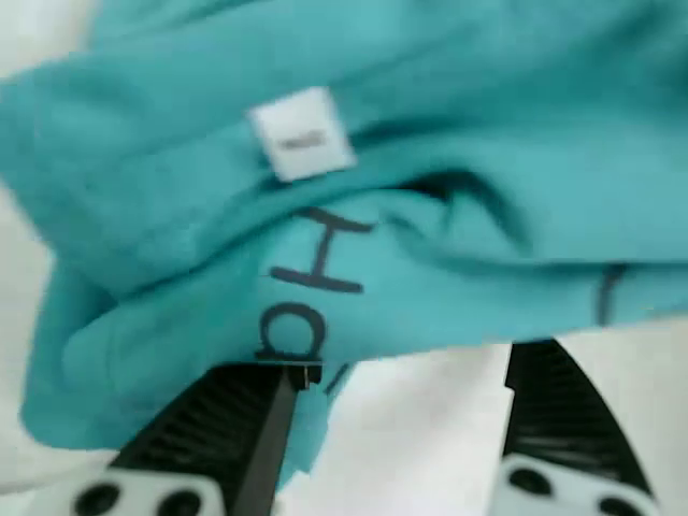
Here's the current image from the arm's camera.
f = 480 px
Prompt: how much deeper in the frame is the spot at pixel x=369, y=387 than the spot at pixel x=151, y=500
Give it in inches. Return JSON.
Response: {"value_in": 2.9}

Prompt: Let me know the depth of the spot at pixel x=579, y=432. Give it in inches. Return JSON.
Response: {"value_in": 3.4}

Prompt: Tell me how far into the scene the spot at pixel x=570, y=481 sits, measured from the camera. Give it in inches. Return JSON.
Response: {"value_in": 2.9}

